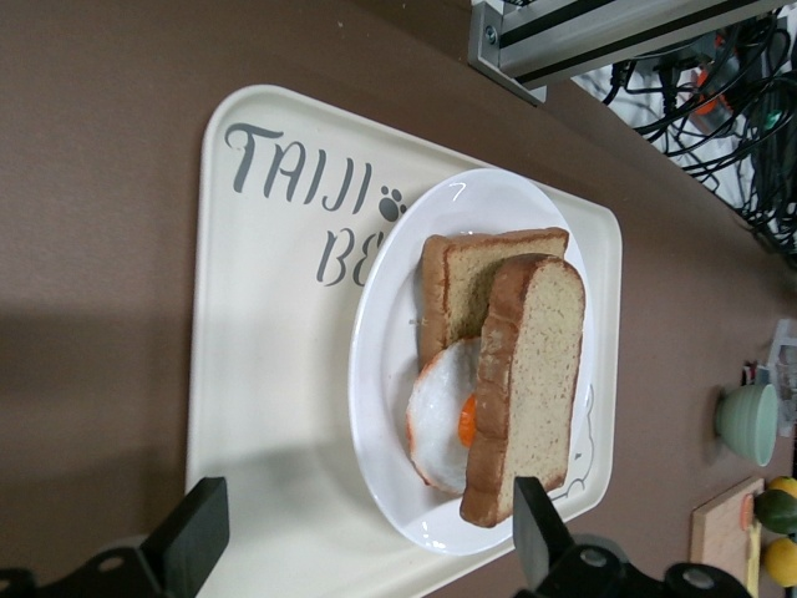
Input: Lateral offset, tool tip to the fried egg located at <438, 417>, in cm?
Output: right 3.0 cm
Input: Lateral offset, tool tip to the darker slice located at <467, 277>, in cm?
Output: right 4.5 cm
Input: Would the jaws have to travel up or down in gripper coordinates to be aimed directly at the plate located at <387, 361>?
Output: up
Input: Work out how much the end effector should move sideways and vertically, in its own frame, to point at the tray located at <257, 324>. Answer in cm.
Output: left 5.6 cm / up 4.8 cm
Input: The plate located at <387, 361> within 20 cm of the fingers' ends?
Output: yes
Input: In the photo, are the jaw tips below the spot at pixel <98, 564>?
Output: no
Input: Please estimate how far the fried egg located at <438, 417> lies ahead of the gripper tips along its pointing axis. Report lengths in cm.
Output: 9.5 cm
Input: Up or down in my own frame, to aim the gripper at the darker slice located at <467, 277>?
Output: up
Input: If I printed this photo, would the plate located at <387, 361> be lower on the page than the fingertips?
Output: no
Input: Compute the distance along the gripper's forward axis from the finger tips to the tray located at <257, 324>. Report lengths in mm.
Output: 59 mm
